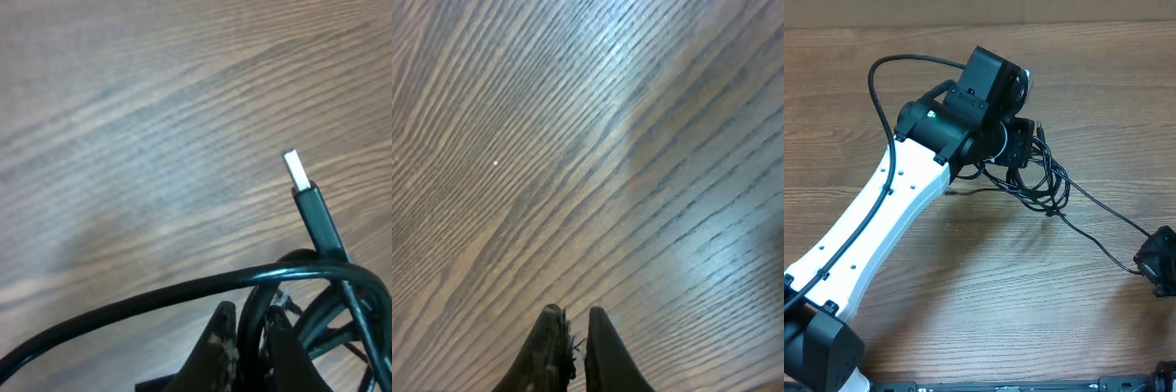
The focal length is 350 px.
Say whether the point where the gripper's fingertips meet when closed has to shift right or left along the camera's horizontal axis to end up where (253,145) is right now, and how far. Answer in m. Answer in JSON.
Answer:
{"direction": "right", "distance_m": 0.036}

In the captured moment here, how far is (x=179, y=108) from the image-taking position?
1.012 feet

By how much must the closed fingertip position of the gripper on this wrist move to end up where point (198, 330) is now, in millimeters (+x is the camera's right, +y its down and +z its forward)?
(-13, 79, 206)

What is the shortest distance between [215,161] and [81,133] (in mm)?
108

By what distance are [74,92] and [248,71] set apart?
0.484 feet

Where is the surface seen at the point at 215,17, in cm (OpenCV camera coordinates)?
(1.8, -16.1, 31.9)

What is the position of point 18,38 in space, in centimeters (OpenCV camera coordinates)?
(-13.2, -11.9, 29.3)

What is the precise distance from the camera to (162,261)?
299mm

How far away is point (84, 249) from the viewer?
29.1 centimetres

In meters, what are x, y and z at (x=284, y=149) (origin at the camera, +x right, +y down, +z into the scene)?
(0.082, -0.043, 0.321)

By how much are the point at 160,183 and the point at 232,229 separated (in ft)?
0.238

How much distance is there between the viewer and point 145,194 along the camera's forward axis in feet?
0.984

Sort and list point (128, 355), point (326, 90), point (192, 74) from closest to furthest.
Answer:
point (128, 355), point (192, 74), point (326, 90)

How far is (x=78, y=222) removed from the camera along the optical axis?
0.291 m

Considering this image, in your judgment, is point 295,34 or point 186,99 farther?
point 295,34

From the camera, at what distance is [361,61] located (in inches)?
13.43

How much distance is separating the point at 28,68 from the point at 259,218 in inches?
8.57

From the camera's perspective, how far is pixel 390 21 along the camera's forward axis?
0.350 metres

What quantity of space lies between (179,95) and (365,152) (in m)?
0.190

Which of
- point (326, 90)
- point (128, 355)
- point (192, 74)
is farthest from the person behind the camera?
point (326, 90)

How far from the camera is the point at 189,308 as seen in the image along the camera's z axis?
0.983 feet

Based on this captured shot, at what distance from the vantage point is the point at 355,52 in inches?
13.41

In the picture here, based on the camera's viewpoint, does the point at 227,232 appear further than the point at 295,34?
No

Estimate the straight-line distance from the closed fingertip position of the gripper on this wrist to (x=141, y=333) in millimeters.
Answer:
221

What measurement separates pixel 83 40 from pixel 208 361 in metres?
0.296

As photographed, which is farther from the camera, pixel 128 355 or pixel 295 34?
pixel 295 34

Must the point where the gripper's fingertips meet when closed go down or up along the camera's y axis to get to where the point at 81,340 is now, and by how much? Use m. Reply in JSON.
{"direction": "down", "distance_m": 0.076}
